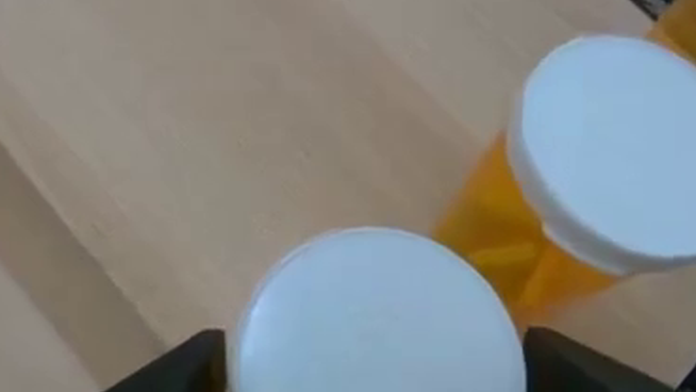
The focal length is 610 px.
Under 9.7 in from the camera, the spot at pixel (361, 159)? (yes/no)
yes
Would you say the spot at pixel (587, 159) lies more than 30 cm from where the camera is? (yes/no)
no
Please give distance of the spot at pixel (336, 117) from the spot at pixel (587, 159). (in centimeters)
My estimate is 8.8 cm.
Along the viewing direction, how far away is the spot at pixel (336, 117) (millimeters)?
The camera is 183 mm from the spot at pixel (336, 117).
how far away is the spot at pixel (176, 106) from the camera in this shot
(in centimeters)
Maybe 17.5 cm.
